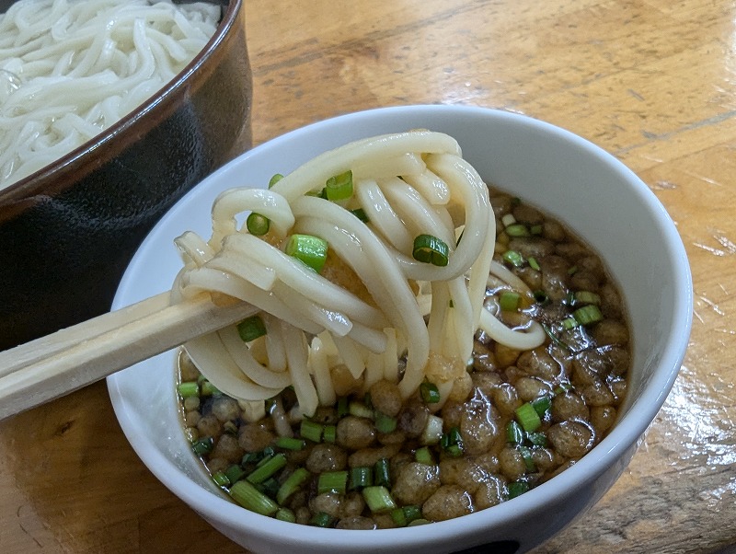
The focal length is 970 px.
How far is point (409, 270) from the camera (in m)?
0.207
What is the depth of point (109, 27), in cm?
29.1
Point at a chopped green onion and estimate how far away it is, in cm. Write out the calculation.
Location: (253, 499)
Edges: (231, 487), (275, 512)
Span in the image = sqrt((275 - 231)^2 + (512 - 487)^2) = 51 px
Actual span: about 1.1 cm
Depth = focal length * actual span / span in the image = 970 * 1.1 / 51 = 20.9 cm
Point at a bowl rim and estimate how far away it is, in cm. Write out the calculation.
Location: (526, 500)
Edges: (172, 490), (687, 265)
Span in the image = sqrt((687 - 172)^2 + (490 - 265)^2) = 562 px
Actual span: about 10.9 cm
Depth = focal length * actual span / span in the image = 970 * 10.9 / 562 = 18.8 cm
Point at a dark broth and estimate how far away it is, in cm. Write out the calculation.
Location: (474, 422)
Edges: (238, 500), (625, 323)
Span in the image = sqrt((625 - 238)^2 + (500 - 323)^2) = 426 px
Actual span: about 10.0 cm
Depth = focal length * actual span / span in the image = 970 * 10.0 / 426 = 22.8 cm
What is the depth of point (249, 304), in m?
0.198
